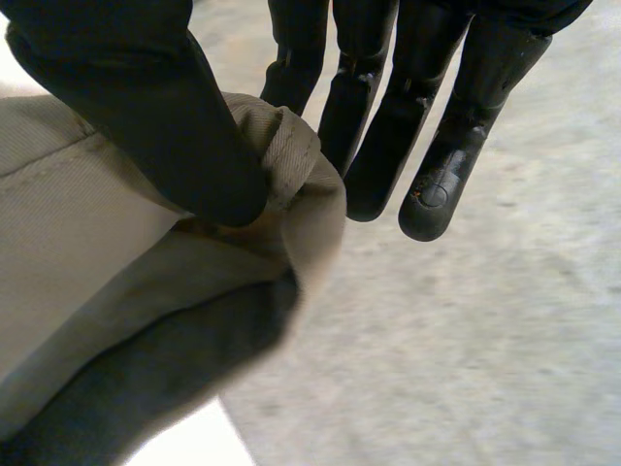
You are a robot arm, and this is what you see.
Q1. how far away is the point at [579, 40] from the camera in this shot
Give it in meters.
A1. It's 0.62 meters away.

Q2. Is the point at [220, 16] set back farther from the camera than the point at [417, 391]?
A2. yes

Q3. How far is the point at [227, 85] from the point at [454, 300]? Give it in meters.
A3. Close to 0.59 meters.

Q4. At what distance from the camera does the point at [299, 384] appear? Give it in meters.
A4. The depth is 0.62 meters.

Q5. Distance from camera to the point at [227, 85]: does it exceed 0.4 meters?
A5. yes

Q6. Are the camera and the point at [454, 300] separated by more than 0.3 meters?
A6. yes

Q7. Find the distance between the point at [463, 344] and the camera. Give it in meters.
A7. The depth is 0.57 meters.

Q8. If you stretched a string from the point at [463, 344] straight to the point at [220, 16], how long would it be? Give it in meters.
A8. About 0.79 meters.

